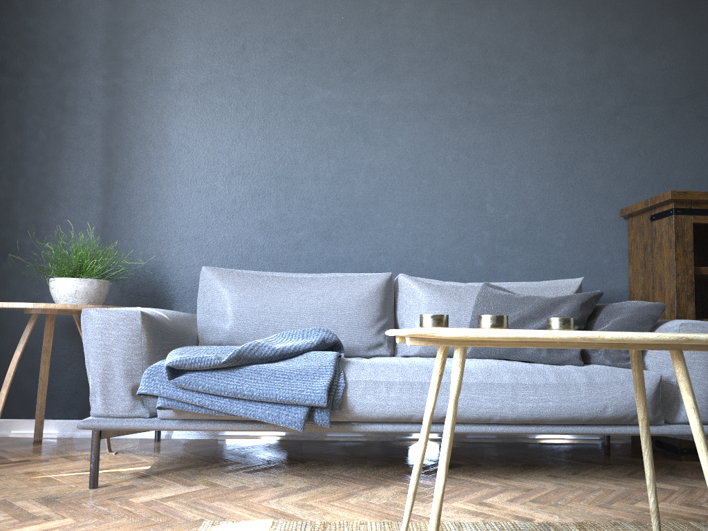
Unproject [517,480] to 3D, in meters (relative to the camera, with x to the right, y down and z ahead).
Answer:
(0.59, 0.75, 2.23)

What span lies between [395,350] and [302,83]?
1.42 meters

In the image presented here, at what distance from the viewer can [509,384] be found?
2116 millimetres

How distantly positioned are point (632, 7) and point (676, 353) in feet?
8.44

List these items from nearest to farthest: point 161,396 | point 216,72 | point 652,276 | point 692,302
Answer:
point 161,396 → point 692,302 → point 652,276 → point 216,72

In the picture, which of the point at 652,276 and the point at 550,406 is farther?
the point at 652,276

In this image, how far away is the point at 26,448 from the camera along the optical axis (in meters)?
2.61

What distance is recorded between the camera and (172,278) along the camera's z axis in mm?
2977

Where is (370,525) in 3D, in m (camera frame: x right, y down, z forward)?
(0.04, 0.68, 1.68)

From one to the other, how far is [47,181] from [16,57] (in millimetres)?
644

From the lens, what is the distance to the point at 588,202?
10.3ft

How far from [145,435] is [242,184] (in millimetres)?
1288

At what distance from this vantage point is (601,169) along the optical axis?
3158 mm

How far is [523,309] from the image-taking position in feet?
7.96

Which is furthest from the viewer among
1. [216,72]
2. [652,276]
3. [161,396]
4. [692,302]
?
[216,72]

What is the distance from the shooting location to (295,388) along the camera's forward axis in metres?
1.98

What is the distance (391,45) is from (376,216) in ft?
2.91

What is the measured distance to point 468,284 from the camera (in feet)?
9.11

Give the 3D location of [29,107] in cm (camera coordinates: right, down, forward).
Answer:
(-159, -82, 300)

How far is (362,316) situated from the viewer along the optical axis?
2642 millimetres

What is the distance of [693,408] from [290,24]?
260cm

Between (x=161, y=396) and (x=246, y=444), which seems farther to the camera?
(x=246, y=444)
